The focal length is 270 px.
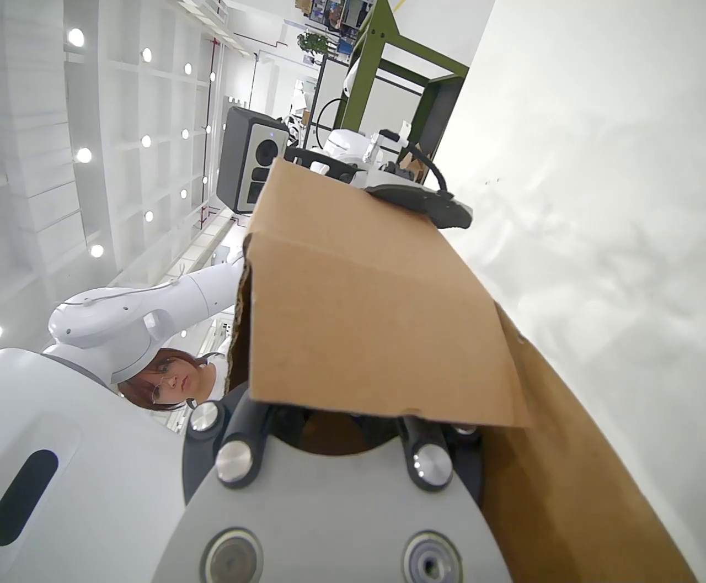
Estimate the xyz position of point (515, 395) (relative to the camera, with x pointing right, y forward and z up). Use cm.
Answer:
(5.0, 7.5, -3.4)

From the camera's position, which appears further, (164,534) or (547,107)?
(547,107)

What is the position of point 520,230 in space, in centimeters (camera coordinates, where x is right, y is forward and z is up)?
(22.0, 32.1, 6.2)

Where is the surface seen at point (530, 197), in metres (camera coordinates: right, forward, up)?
(0.227, 0.312, 0.101)

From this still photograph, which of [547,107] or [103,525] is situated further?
[547,107]

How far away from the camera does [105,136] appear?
3382mm

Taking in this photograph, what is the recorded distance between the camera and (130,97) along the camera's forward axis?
11.922 feet

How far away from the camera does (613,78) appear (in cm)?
22.3

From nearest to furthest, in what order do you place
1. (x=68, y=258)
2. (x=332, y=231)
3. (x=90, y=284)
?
(x=332, y=231)
(x=68, y=258)
(x=90, y=284)

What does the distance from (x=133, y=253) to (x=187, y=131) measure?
8.602 ft

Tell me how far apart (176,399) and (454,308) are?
36.09 inches

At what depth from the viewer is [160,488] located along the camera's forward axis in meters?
0.232

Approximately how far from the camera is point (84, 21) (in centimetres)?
264.8

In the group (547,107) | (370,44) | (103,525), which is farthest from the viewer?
(370,44)

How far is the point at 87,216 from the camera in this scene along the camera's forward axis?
3.742 metres

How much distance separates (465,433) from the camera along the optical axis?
6.9 cm

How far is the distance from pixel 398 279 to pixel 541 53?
44.1 cm

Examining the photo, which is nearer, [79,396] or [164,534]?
[164,534]

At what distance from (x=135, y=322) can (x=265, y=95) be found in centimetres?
627.9

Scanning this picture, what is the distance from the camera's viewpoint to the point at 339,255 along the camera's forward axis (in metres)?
0.083

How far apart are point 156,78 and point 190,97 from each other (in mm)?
943

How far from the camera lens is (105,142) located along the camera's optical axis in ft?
11.188

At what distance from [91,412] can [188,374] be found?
60.6 cm
